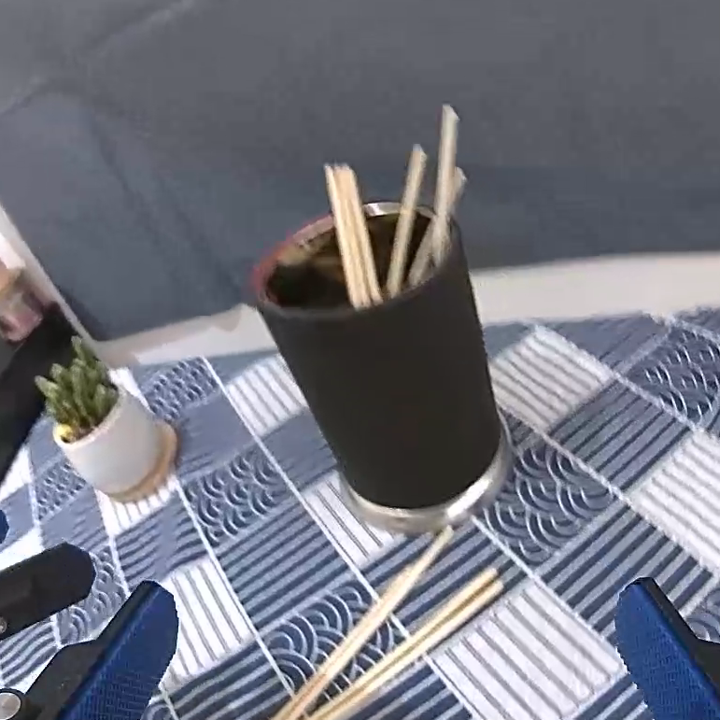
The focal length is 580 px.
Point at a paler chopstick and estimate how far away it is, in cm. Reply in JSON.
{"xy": [481, 593], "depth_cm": 30.8}
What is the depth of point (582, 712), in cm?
24.9
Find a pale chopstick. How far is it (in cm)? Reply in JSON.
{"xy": [377, 614], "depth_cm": 31.4}
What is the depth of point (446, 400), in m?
0.29
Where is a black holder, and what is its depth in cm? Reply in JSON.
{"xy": [392, 378], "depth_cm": 26.7}
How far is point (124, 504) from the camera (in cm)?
43.2
